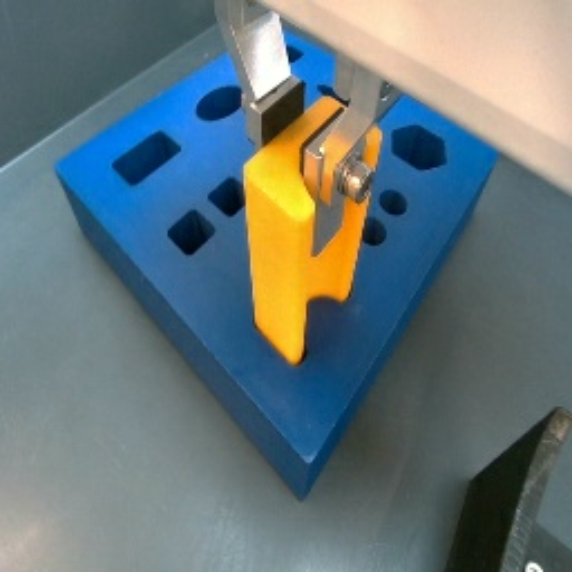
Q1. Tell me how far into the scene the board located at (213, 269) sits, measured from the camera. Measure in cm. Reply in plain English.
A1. The board located at (213, 269) sits 19.8 cm from the camera.

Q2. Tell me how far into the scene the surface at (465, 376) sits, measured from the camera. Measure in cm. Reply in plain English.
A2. The surface at (465, 376) sits 22.5 cm from the camera.

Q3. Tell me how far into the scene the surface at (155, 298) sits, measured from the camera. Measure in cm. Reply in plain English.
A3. The surface at (155, 298) sits 20.3 cm from the camera.

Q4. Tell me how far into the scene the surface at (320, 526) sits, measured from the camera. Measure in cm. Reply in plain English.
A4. The surface at (320, 526) sits 18.3 cm from the camera.

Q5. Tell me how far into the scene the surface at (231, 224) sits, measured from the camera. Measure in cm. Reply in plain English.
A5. The surface at (231, 224) sits 21.5 cm from the camera.

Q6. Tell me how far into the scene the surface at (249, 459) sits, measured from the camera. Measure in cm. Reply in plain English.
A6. The surface at (249, 459) sits 19.8 cm from the camera.

